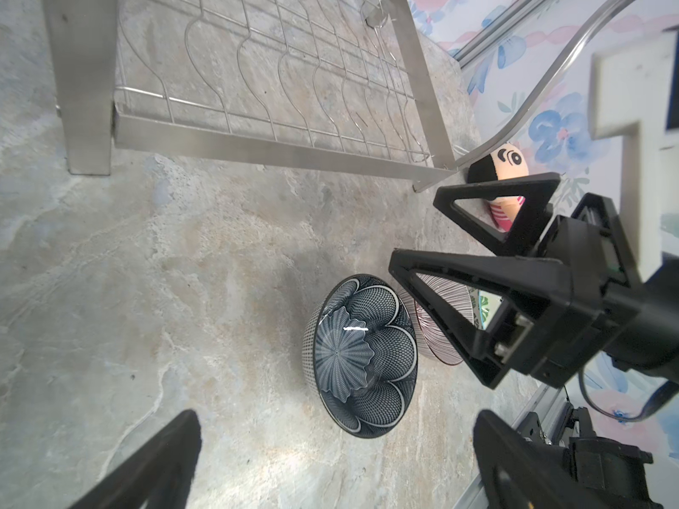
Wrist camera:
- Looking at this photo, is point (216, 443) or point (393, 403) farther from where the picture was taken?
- point (393, 403)
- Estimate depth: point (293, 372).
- 24.1 centimeters
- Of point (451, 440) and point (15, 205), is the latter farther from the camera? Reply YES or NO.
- NO
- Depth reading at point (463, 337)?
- 15.3 centimeters
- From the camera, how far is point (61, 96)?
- 12.8 centimeters
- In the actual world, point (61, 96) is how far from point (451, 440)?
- 44.3 centimeters
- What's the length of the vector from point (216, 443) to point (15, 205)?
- 17.9 centimeters
